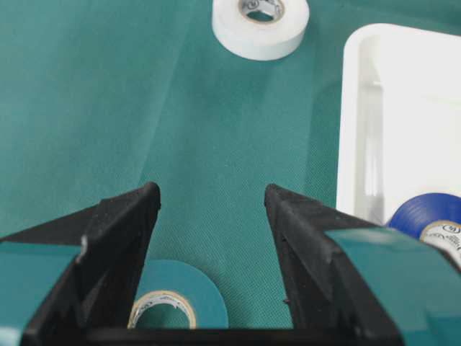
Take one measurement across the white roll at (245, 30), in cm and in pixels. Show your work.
Real size ≈ 7.0 cm
Edge pixels: (213, 30), (304, 30)
Size in pixels = 304 - 213 = 91 px
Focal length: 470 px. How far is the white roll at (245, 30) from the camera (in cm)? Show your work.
Distance from the camera = focal length · real size / size in pixels = 470 · 7.0 / 91 = 36.2 cm
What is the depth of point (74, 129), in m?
0.324
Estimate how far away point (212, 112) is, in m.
0.336
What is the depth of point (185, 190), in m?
0.306
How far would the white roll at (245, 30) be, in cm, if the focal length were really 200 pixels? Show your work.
Distance from the camera = focal length · real size / size in pixels = 200 · 7.0 / 91 = 15.4 cm
